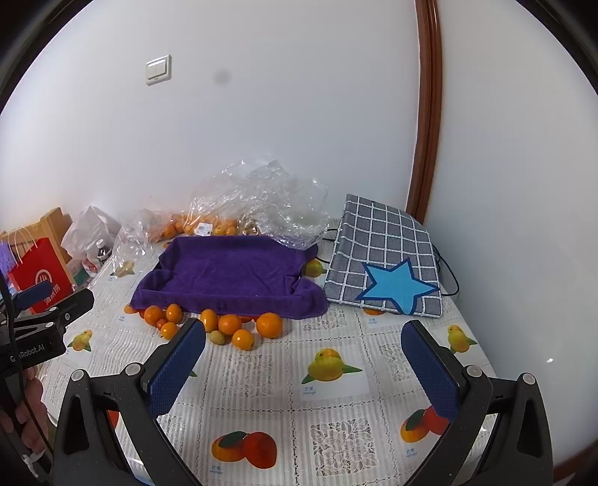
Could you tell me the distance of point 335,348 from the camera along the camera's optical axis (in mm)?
342

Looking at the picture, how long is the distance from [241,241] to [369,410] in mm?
455

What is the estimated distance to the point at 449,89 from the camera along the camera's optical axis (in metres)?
0.42

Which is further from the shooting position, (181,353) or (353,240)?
(353,240)

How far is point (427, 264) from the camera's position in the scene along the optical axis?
465mm

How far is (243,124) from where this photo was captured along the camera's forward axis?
56.5cm

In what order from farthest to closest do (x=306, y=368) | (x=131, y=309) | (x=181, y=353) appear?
(x=131, y=309) → (x=306, y=368) → (x=181, y=353)

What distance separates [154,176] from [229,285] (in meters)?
0.50

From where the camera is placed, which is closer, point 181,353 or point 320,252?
point 181,353

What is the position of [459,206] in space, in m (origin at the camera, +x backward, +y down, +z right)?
(-0.501, -0.127, 0.416)

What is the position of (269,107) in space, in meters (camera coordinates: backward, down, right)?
(-0.543, -0.411, -0.094)

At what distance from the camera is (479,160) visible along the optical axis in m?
0.40

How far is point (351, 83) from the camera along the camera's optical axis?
511mm

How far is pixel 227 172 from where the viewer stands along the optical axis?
60.7 cm

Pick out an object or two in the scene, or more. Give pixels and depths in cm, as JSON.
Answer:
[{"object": "blue star", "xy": [399, 287], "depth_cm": 42.3}]

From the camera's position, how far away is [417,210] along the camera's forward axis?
2.264 ft

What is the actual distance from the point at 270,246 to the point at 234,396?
0.35m

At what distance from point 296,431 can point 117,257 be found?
58.1 cm
